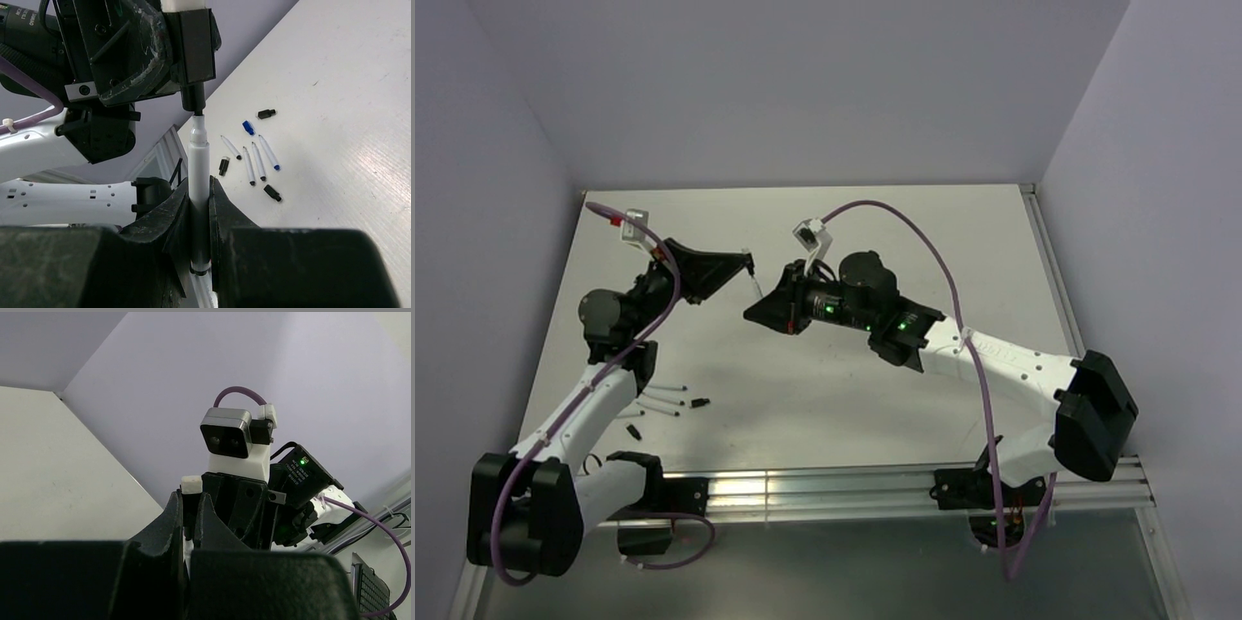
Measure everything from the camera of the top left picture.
measured distance point (292,210) to the blue cap @ (246,127): 0.19 m
measured distance the white pen @ (198,179) to point (322,110): 0.38 m
measured distance point (352,134) to point (266,182): 0.15 m
measured distance point (40,152) to point (209,11): 0.26 m
the blue cap @ (246,127) camera range: 0.51 m
which farther the white pen @ (198,179) vs point (266,182): Point (266,182)
